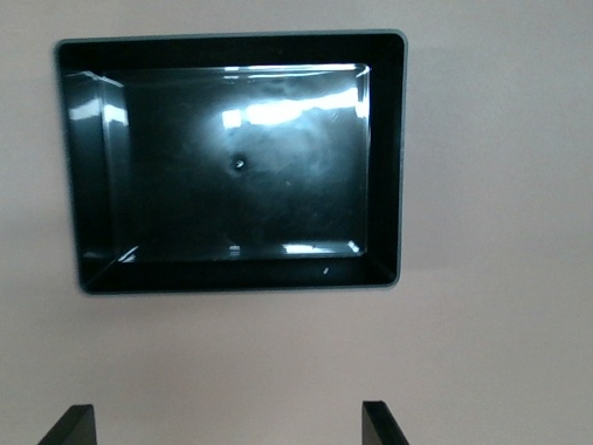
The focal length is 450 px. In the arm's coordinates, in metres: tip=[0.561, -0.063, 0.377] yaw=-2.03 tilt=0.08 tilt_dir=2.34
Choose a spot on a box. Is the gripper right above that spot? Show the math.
Box: at (386, 162)
Going straight down, the gripper lands at: (255, 233)
Gap right in the picture ≈ 0.140 m
Gap up in the picture ≈ 0.083 m
Picture right, in the arm's axes = (cos(yaw), sin(yaw)) = (cos(-2.03), sin(-2.03)) = (-0.443, -0.896)
Picture up, in the arm's axes = (-sin(yaw), cos(yaw)) = (0.896, -0.443)
Move = gap right × picture right + gap up × picture up = 0.140 × (-0.443, -0.896) + 0.083 × (0.896, -0.443) = (0.012, -0.162) m
New position = tip + move = (0.561, -0.063) + (0.012, -0.162) = (0.573, -0.225) m
Distance to move = √(0.012² + (-0.162)²) = 0.162 m
Lined up (within 0.02 m)? 0.162 ≥ 0.02, so no
